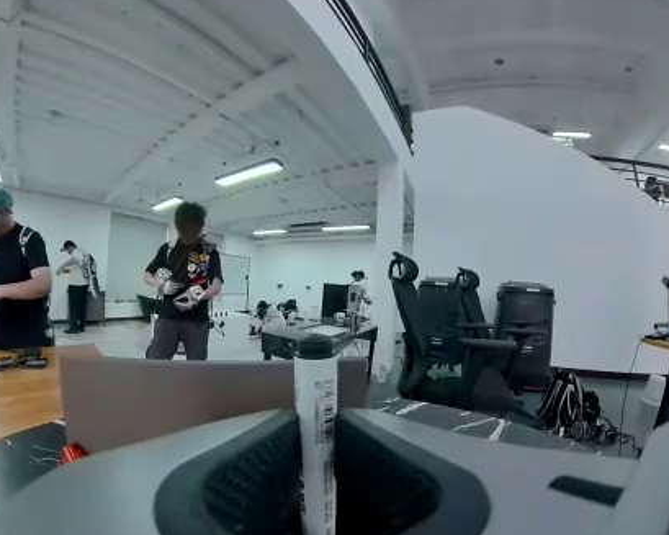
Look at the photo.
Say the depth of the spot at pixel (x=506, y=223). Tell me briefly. The camera is separated from the spot at pixel (x=506, y=223) by 3036 mm.
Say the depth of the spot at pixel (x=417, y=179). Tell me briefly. The camera is separated from the spot at pixel (x=417, y=179) by 3687 mm.
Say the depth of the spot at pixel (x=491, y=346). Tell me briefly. The camera is separated from the spot at pixel (x=491, y=346) by 979 mm.
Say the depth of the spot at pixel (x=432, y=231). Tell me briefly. The camera is separated from the spot at pixel (x=432, y=231) by 3511 mm.
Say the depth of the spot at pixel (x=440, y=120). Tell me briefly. The camera is separated from the spot at pixel (x=440, y=120) by 3552 mm.
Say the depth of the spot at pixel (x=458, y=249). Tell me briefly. The camera is separated from the spot at pixel (x=458, y=249) by 3311 mm.
